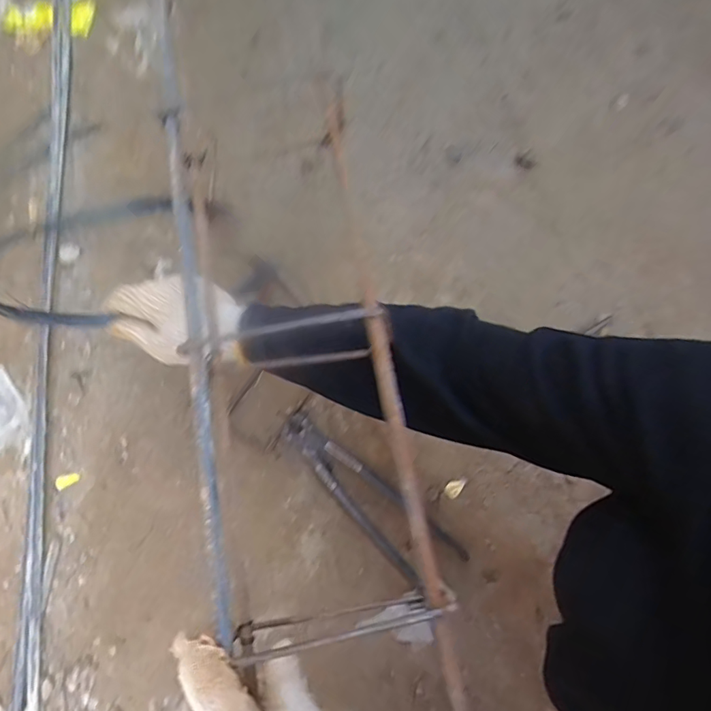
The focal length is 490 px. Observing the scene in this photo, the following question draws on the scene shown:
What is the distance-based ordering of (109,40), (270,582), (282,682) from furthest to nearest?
(109,40)
(270,582)
(282,682)

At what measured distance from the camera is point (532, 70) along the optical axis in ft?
2.20

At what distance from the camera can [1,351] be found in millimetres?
618

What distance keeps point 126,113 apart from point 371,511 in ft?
2.18

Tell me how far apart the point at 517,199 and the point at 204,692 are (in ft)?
1.96

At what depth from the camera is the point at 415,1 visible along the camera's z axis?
82.6 cm

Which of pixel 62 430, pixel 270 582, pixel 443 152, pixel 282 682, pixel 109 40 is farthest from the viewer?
pixel 109 40

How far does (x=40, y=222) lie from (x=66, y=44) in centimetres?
30.7

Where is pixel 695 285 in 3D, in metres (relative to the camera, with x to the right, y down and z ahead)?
(0.404, -0.084, 0.578)

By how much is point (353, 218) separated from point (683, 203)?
0.42 m

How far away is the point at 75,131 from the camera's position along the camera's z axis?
0.70m

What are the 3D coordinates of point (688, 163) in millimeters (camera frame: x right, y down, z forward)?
(415, -240, 608)

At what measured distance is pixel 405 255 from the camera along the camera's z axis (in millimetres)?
625

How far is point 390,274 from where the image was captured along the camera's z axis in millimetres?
621

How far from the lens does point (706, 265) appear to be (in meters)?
0.58

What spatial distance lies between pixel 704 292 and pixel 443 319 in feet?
1.31

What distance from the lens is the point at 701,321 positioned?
1.862ft

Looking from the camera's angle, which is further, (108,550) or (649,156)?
(649,156)

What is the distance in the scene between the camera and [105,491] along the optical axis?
1.864ft

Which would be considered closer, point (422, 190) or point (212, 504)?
point (212, 504)

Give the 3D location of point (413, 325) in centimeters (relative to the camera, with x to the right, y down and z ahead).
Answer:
(4.5, -2.3, 37.8)

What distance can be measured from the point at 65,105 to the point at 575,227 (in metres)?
0.73
